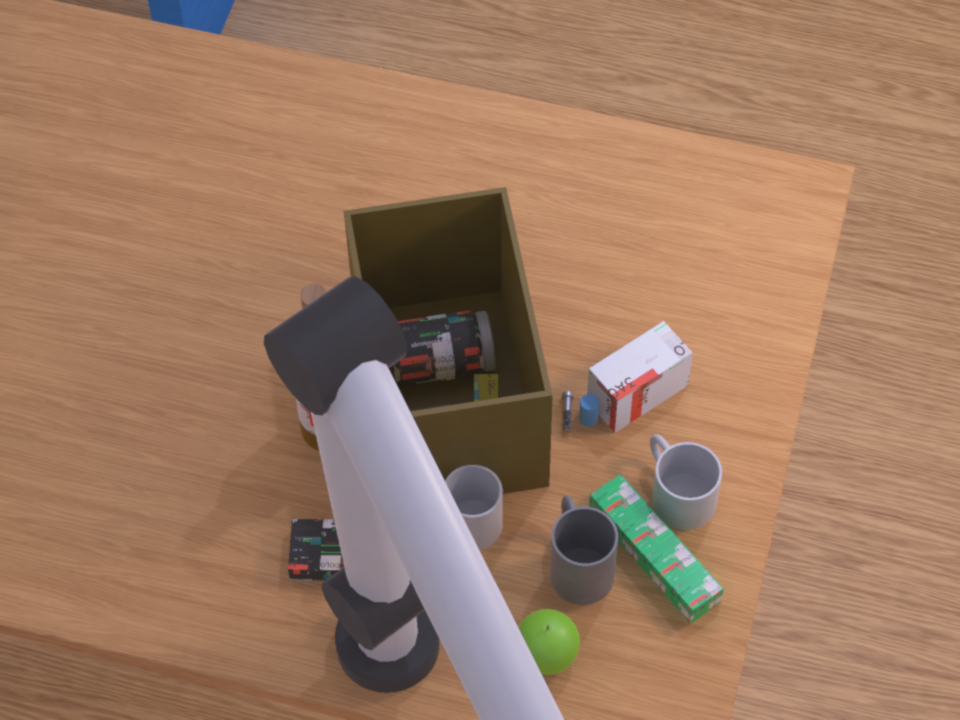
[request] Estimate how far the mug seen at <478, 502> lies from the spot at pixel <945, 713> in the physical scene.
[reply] roughly 120 cm
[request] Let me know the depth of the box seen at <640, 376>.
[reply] 274 cm.
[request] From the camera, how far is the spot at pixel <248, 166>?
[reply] I'd estimate 301 cm.
